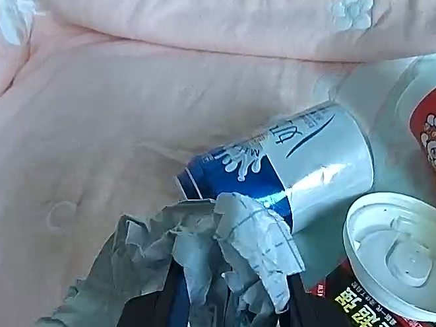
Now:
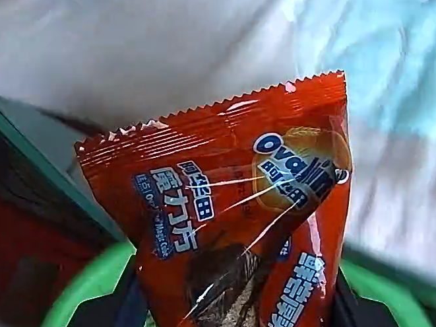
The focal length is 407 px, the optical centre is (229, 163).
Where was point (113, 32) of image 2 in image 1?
out of view
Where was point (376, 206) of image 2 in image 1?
out of view
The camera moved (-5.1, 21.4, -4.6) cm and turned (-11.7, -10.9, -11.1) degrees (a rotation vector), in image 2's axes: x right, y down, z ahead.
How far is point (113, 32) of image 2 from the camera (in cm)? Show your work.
Match in image 1: out of view, so can't triangulate
Estimated depth ≈ 26.7 cm
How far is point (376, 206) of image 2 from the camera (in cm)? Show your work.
Match in image 1: out of view, so can't triangulate
Estimated depth ≈ 16.5 cm
